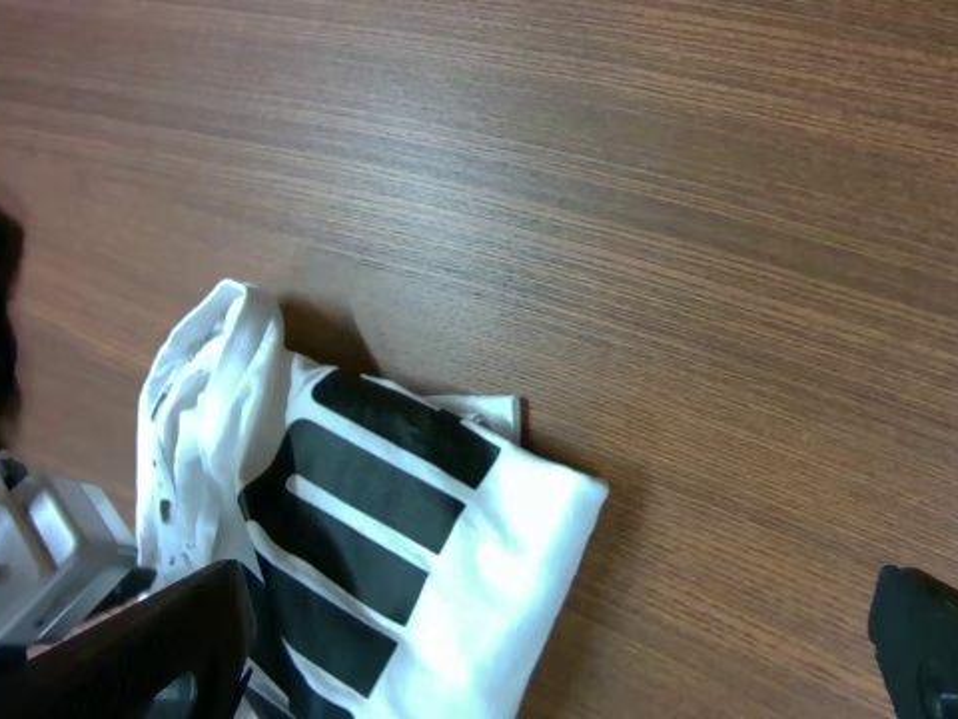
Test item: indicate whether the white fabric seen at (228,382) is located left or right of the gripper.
Left.
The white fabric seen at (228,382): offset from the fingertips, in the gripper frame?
Left 15.2 cm, down 5.5 cm and forward 17.7 cm.
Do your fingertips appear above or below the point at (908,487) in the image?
Below.
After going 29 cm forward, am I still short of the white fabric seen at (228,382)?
No.
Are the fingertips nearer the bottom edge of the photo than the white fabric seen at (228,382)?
Yes.
